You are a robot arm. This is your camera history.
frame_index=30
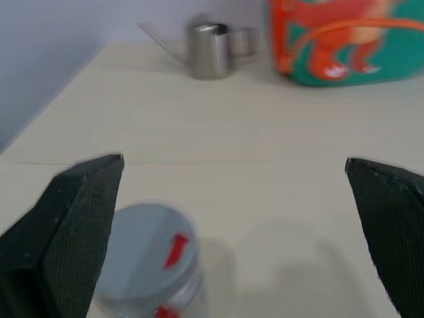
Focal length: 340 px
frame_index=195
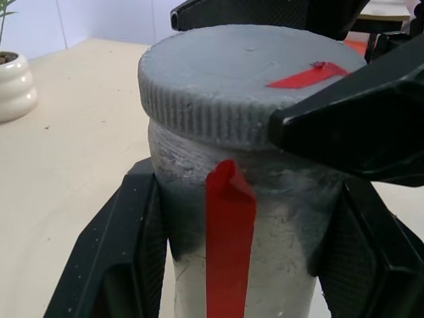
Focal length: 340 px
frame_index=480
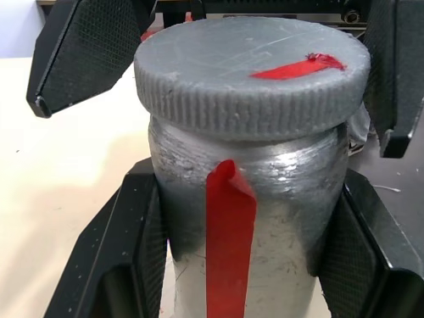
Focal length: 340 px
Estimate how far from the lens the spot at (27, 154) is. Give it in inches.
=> Somewhere near 15.2 inches.
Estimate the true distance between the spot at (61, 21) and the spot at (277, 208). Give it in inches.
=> 2.5 inches
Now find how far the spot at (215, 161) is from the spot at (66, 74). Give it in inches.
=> Estimated: 1.7 inches.
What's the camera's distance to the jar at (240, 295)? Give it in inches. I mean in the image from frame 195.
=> It's about 3.0 inches away.
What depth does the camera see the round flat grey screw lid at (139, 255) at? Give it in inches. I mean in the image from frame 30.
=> It's about 5.4 inches away.
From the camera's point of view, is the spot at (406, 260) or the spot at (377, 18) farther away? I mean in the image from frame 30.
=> The spot at (377, 18), it's more distant.
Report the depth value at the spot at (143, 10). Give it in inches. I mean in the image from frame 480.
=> I'd estimate 4.1 inches.
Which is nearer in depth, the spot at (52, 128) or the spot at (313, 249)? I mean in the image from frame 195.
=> Closer: the spot at (313, 249)
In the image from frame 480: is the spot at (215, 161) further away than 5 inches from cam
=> No
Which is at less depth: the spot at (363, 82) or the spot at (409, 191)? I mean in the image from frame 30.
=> The spot at (409, 191) is nearer.
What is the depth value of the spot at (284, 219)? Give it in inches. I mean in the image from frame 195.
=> Depth: 2.6 inches.
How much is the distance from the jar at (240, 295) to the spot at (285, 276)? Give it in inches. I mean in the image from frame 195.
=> Roughly 0.4 inches.
